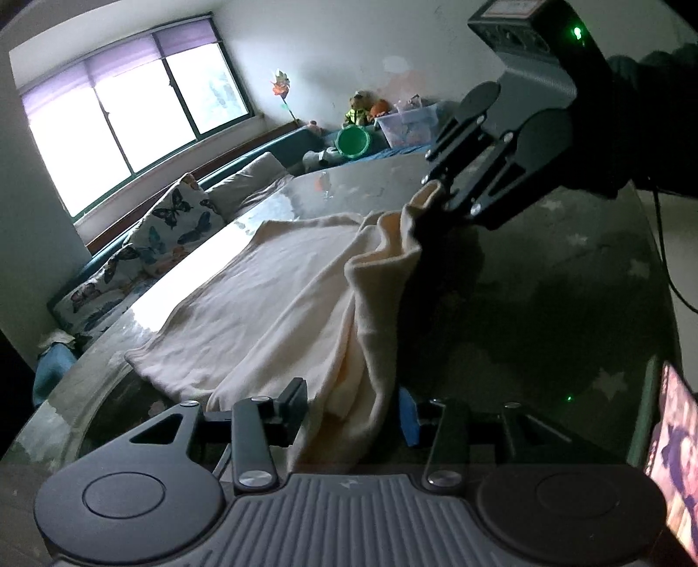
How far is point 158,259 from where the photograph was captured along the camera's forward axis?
1568mm

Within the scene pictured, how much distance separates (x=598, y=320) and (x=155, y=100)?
3.25 metres

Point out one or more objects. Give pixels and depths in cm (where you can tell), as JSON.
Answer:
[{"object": "green bowl", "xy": [352, 142], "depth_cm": 209.1}, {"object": "cream garment", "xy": [271, 297], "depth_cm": 31.7}, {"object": "lit screen", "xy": [674, 458]}, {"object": "glass-topped table", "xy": [545, 305]}]

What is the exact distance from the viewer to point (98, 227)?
6.158ft

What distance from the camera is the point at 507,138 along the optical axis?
168mm

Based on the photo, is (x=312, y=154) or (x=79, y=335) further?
(x=312, y=154)

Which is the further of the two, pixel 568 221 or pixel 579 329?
pixel 568 221

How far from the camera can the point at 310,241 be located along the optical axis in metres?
0.39

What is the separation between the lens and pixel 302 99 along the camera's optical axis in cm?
236.6

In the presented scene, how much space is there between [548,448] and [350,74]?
260.3 cm

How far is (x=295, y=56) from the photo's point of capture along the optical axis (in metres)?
2.06

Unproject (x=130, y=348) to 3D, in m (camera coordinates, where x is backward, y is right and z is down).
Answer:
(-0.368, -0.302, 0.056)

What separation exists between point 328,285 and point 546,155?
179 millimetres

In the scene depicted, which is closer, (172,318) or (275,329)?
(275,329)

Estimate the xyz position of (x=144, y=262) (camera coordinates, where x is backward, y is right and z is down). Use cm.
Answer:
(-152.0, -114.6, -24.5)

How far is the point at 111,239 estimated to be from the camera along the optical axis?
1.74 metres

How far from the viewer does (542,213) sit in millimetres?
269

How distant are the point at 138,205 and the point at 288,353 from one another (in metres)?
2.63
